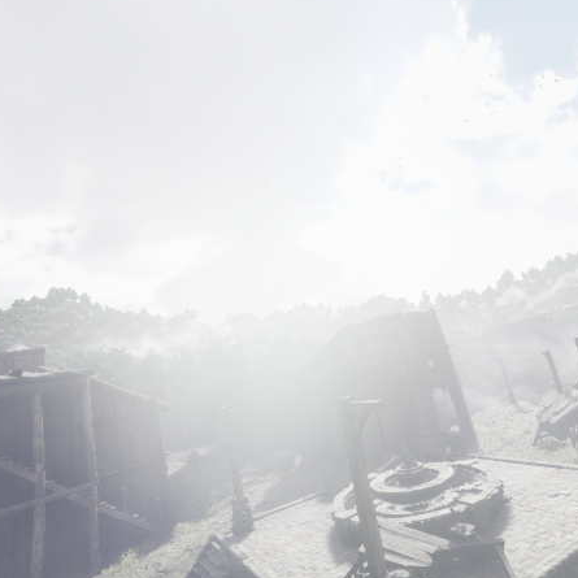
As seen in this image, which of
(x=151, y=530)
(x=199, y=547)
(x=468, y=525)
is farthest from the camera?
(x=151, y=530)

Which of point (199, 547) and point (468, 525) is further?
point (199, 547)

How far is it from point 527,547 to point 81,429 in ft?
75.4

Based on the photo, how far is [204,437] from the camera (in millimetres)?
59473

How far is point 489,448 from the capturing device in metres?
26.4

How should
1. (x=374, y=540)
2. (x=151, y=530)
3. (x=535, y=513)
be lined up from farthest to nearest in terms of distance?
(x=151, y=530)
(x=535, y=513)
(x=374, y=540)

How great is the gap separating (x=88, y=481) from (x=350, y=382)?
22355 millimetres

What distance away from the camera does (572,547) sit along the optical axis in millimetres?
10535

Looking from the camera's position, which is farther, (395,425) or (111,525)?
(395,425)

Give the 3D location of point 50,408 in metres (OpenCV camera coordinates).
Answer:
(-12.59, 6.26, 25.02)

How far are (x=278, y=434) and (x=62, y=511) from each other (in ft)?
79.3

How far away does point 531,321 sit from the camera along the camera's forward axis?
69.9 m

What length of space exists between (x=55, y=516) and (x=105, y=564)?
356 cm

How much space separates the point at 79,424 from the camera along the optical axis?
1009 inches

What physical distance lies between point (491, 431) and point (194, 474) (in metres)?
23.6

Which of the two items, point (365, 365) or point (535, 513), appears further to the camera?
point (365, 365)

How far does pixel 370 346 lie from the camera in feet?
98.8

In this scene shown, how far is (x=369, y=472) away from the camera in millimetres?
20708

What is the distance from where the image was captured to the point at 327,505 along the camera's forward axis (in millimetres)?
18627

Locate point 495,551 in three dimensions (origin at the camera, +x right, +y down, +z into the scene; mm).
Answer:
(5374, 6685, 10939)

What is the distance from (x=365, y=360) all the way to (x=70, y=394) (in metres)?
18.2

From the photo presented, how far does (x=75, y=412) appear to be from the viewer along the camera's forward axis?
25797 mm

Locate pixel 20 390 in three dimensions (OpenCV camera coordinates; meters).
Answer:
(-12.54, 4.66, 22.18)
